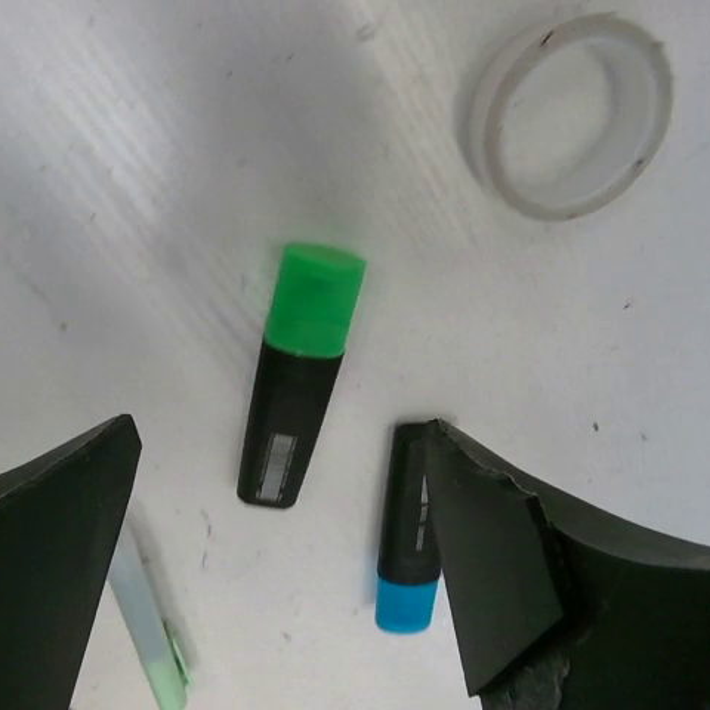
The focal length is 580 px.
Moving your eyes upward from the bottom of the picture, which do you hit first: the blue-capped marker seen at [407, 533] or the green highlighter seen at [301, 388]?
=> The blue-capped marker
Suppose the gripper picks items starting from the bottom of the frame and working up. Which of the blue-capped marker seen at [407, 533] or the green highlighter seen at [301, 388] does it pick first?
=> The blue-capped marker
